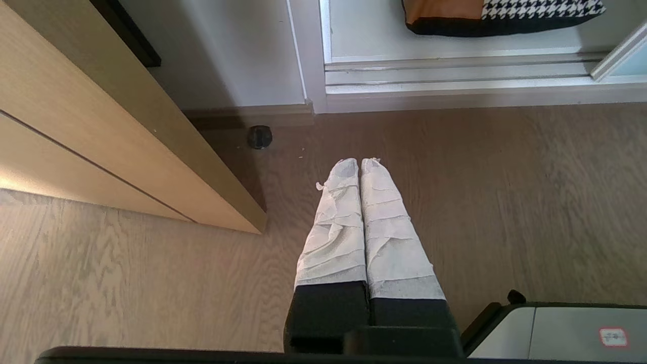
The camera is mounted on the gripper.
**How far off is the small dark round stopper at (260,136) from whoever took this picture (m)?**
Approximately 0.819 metres

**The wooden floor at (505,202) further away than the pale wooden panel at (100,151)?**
Yes

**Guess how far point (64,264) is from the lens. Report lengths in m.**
Approximately 0.747 metres

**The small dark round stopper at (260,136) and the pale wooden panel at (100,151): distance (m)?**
Approximately 0.469 metres

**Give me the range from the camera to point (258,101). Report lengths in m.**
Approximately 0.758 metres

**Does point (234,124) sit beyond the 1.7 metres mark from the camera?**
No

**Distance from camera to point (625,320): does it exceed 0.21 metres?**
Yes

